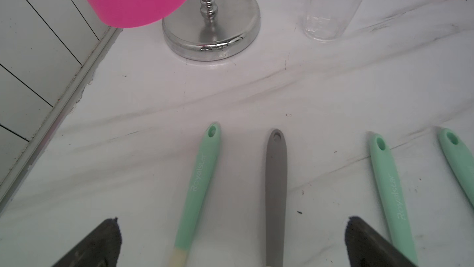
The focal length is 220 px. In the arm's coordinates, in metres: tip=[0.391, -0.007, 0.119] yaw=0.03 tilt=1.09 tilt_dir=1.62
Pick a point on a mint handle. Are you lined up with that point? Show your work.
Mint handle: at (209, 145)
Going straight down, the gripper lands at: (234, 248)
Gap right in the image ≈ -0.023 m
Gap up in the image ≈ 0.081 m
Image right, in the arm's axes = (cos(yaw), sin(yaw)) = (cos(0.03), sin(0.03)) = (1.000, 0.030)
Image up, in the arm's axes = (-sin(yaw), cos(yaw)) = (-0.030, 1.000)
Move = gap right × image right + gap up × image up = -0.023 × (1.000, 0.030) + 0.081 × (-0.030, 1.000) = (-0.025, 0.080) m
Goal = tip + move = (0.391, -0.007) + (-0.025, 0.080) = (0.366, 0.073) m
Distance to move = √((-0.025)² + 0.080²) = 0.084 m
Lined up (within 0.02 m)? 0.084 ≥ 0.02, so no
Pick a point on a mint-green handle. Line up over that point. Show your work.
Mint-green handle: at (469, 174)
Going straight down, the gripper lands at: (234, 248)
Gap right in the image ≈ 0.204 m
Gap up in the image ≈ 0.048 m
Image right, in the arm's axes = (cos(yaw), sin(yaw)) = (cos(0.03), sin(0.03)) = (1.000, 0.030)
Image up, in the arm's axes = (-sin(yaw), cos(yaw)) = (-0.030, 1.000)
Move = gap right × image right + gap up × image up = 0.204 × (1.000, 0.030) + 0.048 × (-0.030, 1.000) = (0.203, 0.054) m
Goal = tip + move = (0.391, -0.007) + (0.203, 0.054) = (0.594, 0.047) m
Distance to move = √(0.203² + 0.054²) = 0.210 m
Lined up before moving (within 0.02 m)? 0.210 ≥ 0.02, so no
